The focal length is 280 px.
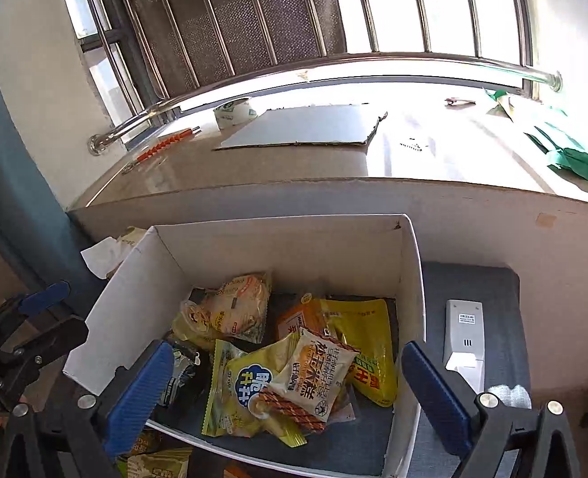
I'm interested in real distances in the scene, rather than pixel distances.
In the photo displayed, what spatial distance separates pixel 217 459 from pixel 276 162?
359mm

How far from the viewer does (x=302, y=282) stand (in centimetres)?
30.4

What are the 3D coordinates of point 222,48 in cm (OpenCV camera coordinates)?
(-18.5, -52.6, 60.3)

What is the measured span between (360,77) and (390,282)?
650 mm

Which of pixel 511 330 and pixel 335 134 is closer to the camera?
pixel 511 330

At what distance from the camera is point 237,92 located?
0.803 meters

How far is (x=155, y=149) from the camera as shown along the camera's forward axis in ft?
1.947

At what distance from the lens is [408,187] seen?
0.893 ft

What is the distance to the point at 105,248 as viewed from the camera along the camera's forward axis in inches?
14.24

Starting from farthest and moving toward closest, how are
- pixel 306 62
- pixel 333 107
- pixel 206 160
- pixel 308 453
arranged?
pixel 306 62 > pixel 333 107 > pixel 206 160 > pixel 308 453

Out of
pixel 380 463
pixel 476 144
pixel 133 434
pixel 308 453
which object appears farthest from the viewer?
pixel 476 144

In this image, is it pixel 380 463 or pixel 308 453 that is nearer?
pixel 380 463

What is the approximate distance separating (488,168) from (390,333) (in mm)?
225

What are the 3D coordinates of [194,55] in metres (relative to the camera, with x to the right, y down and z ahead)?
(-0.276, -0.536, 0.630)

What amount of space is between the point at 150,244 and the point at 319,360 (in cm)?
23.6

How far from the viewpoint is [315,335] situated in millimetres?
222

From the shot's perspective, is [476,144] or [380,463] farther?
[476,144]

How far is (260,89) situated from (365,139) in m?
0.569

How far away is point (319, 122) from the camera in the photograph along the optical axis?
43.9 cm

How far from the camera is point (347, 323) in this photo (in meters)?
0.266

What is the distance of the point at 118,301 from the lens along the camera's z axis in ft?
0.821

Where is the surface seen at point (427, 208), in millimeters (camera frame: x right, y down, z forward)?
(147, -36, 280)

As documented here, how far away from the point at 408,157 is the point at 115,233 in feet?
1.827
